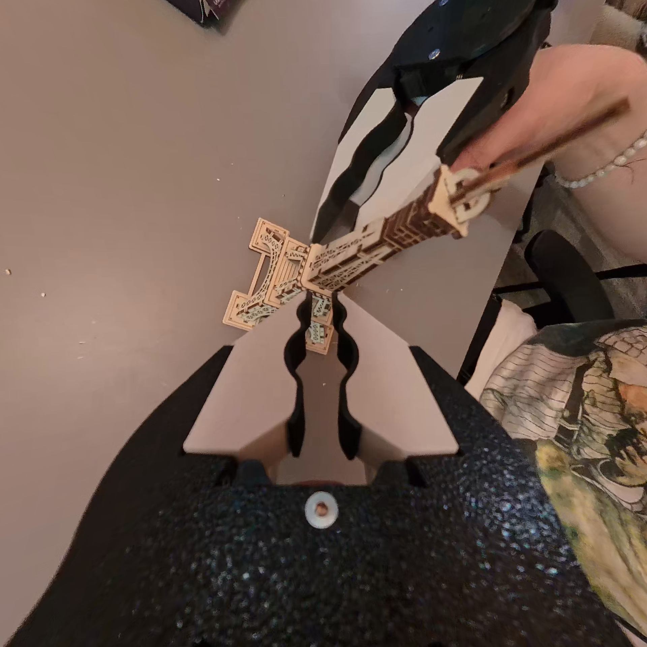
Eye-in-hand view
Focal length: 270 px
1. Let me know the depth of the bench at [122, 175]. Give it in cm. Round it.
17 centimeters
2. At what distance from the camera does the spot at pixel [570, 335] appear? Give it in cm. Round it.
36 centimeters
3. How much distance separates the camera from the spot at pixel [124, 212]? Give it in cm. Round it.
17 centimeters
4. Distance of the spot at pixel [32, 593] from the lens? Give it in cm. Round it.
15 centimeters
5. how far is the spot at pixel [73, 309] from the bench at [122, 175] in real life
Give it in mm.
90 millimeters
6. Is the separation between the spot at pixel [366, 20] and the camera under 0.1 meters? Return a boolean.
False
